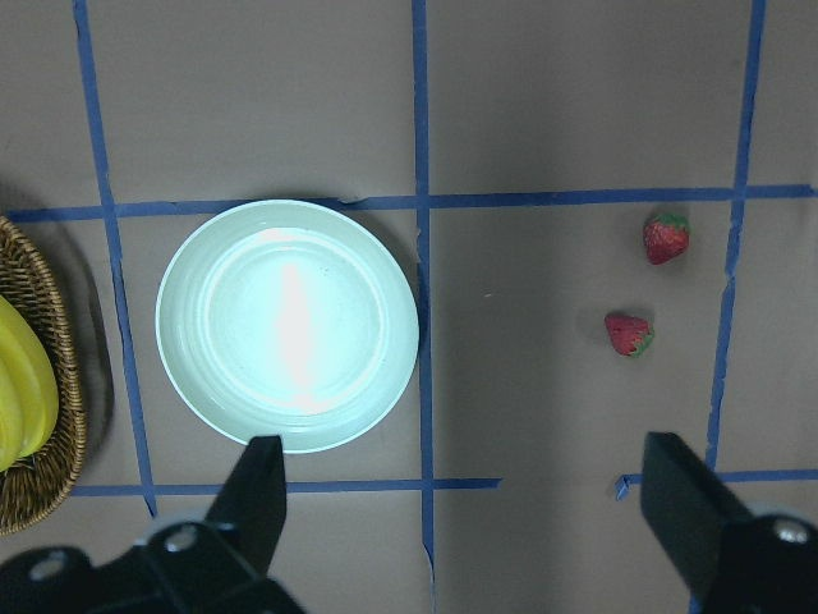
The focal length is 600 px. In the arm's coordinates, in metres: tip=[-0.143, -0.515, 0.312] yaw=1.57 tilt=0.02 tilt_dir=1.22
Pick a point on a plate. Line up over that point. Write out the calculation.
Plate: at (288, 312)
Where the gripper would land: (436, 270)
Offset right in the image ≈ -0.115 m
Offset up in the image ≈ -0.029 m
Image right, in the arm's axes = (cos(yaw), sin(yaw)) = (cos(1.57), sin(1.57)) = (0.001, 1.000)
Image up, in the arm's axes = (-sin(yaw), cos(yaw)) = (-1.000, 0.001)
Move = offset right * image right + offset up * image up = -0.115 * (0.001, 1.000) + (-0.029) * (-1.000, 0.001) = (0.029, -0.115) m
Target = tip + move = (-0.143, -0.515) + (0.029, -0.115) = (-0.114, -0.630) m
Distance to move = sqrt(0.029^2 + (-0.115)^2) = 0.119 m
Lined up already (within 0.02 m)? 0.119 >= 0.02, so no
